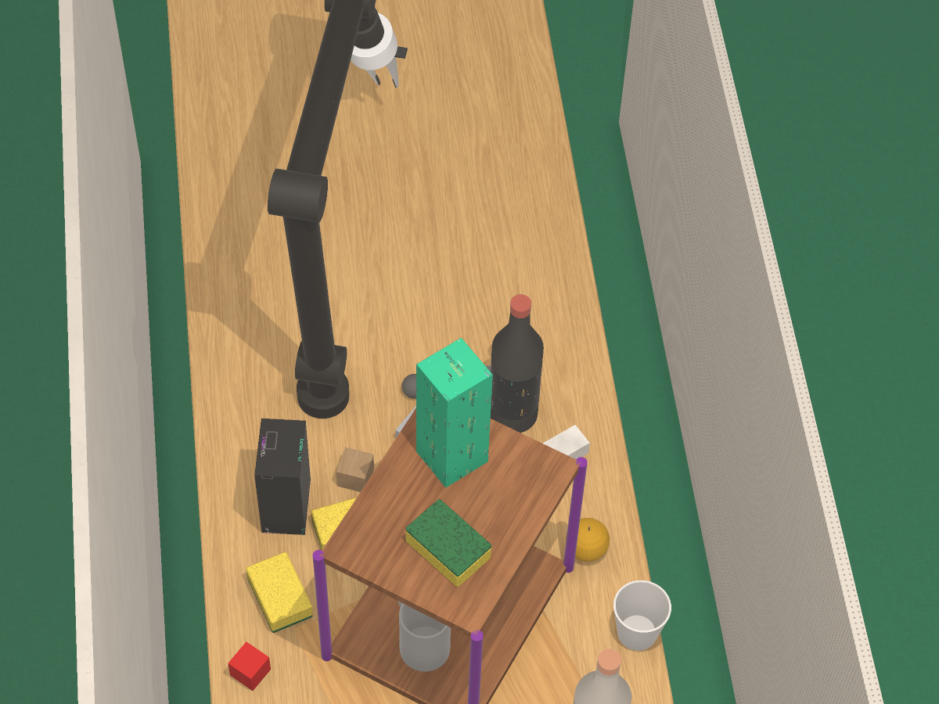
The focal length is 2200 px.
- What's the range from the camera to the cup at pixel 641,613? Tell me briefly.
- The camera is 3.19 m from the cup at pixel 641,613.
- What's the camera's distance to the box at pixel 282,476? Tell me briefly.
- The box at pixel 282,476 sits about 3.11 m away.
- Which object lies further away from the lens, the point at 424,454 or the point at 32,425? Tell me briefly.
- It's the point at 32,425.
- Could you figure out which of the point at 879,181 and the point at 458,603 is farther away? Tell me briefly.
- The point at 879,181, it's more distant.
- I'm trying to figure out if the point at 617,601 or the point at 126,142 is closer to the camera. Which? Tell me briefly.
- Closer: the point at 617,601
